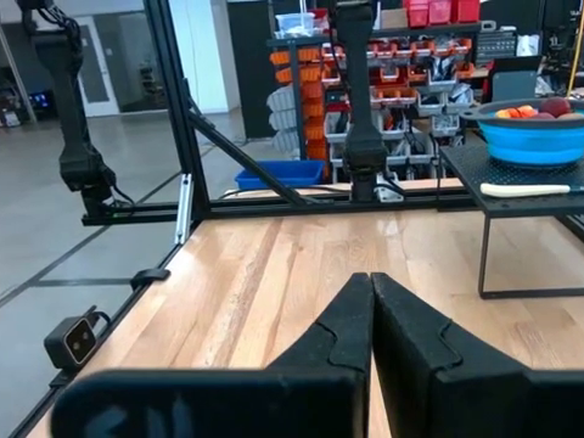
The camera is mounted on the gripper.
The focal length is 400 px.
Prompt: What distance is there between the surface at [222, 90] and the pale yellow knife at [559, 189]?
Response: The surface at [222, 90] and the pale yellow knife at [559, 189] are 522.8 centimeters apart.

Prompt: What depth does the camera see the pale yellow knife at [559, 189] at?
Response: The distance between the lens and the pale yellow knife at [559, 189] is 47.2 centimeters.

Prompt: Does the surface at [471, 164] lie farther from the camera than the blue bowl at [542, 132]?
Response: yes

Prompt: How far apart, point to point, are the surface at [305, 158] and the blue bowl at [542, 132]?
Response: As the crow flies, the surface at [305, 158] to the blue bowl at [542, 132] is 243.9 centimeters.

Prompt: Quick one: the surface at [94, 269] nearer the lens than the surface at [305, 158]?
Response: yes

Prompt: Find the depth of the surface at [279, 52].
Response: The photo places the surface at [279, 52] at a depth of 273.4 centimeters.

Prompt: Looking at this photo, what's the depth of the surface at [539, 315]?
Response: Looking through the camera, the surface at [539, 315] is about 46.9 centimeters away.

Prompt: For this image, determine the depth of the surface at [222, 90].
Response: The estimated depth of the surface at [222, 90] from the camera is 527.2 centimeters.

